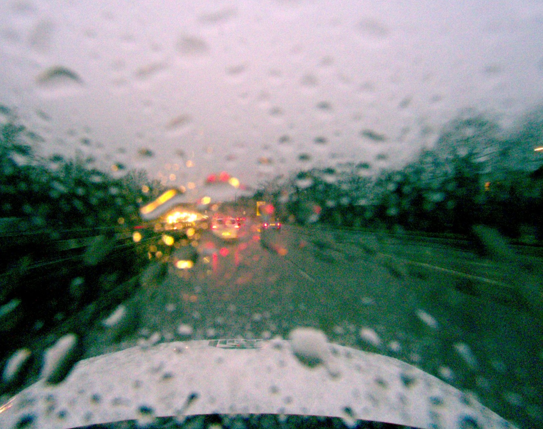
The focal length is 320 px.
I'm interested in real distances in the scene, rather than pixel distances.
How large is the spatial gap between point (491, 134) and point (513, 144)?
6.90 metres

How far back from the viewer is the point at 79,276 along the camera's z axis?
713 centimetres

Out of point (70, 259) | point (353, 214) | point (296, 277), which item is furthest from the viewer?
point (353, 214)

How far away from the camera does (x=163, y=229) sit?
656 inches

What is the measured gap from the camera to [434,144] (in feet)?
118

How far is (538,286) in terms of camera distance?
7.45 meters

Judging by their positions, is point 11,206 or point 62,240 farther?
point 11,206

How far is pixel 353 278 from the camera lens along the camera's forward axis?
824cm

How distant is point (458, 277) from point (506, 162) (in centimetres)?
2157

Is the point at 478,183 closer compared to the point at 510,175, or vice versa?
the point at 510,175

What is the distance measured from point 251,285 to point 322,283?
159 centimetres

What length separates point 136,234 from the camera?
11.5 meters

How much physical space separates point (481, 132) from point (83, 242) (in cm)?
3369

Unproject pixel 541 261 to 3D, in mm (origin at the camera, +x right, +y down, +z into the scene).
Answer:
(8145, 1445, 11156)

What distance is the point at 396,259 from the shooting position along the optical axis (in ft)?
38.5

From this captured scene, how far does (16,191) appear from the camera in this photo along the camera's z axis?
28.7 meters

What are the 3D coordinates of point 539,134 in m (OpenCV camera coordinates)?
(18.27, -5.45, 25.22)

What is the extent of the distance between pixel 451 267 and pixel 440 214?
24.7m

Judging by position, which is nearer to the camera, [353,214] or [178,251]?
[178,251]

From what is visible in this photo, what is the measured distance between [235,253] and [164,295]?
12.2 metres

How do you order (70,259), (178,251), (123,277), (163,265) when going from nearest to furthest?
1. (70,259)
2. (123,277)
3. (163,265)
4. (178,251)

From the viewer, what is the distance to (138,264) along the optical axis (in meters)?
9.41

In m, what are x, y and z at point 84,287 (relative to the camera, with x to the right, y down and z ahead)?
(-3.90, 1.50, 6.27)
